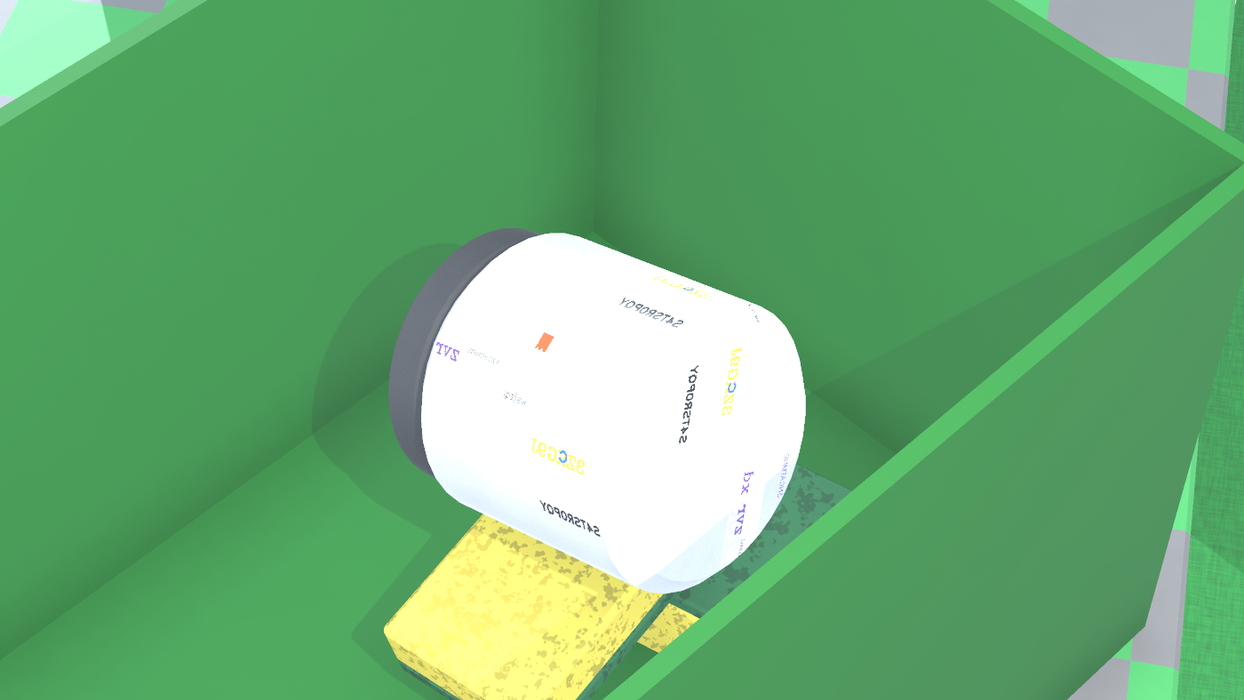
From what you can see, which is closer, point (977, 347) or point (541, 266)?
point (541, 266)

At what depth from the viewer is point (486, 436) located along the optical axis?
0.821m

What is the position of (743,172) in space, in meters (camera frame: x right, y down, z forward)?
(0.041, -0.060, 0.959)

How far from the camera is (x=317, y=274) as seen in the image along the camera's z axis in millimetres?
933

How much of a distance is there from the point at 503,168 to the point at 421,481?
0.367 ft

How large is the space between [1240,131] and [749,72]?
51.38 inches

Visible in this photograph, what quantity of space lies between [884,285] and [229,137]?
225 mm

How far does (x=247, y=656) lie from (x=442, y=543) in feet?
0.256

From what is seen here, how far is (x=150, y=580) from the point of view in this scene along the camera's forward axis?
3.098ft

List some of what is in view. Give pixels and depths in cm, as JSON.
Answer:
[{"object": "jar", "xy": [599, 404], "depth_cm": 79.4}]

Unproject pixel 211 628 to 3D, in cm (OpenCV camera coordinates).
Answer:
(-13.5, 9.2, 93.2)

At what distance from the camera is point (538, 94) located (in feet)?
3.186

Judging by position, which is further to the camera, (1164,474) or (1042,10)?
(1042,10)

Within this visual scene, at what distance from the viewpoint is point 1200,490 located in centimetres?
192.6

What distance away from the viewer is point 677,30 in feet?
3.089

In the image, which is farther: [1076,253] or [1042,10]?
[1042,10]

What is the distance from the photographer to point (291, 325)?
939 mm

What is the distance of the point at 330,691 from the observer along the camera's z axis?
917mm
